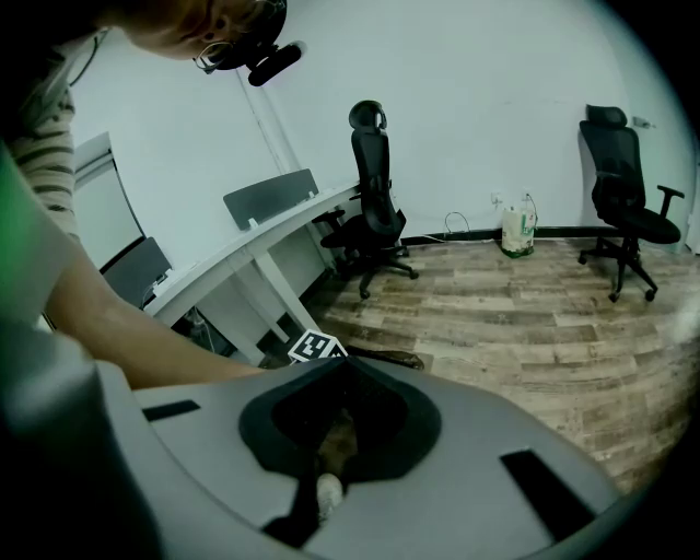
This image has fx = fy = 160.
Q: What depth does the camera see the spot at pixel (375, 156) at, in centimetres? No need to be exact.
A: The spot at pixel (375, 156) has a depth from the camera of 84 centimetres.
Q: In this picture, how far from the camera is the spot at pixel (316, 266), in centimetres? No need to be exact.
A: The range from the camera to the spot at pixel (316, 266) is 155 centimetres.
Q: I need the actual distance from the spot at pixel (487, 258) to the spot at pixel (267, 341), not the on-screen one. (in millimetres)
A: The distance separating the spot at pixel (487, 258) and the spot at pixel (267, 341) is roughly 1712 millimetres.
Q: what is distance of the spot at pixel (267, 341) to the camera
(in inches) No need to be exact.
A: The spot at pixel (267, 341) appears at a camera distance of 42 inches.
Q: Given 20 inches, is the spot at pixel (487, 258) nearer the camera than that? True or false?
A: false
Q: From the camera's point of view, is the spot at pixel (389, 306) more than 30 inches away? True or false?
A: true
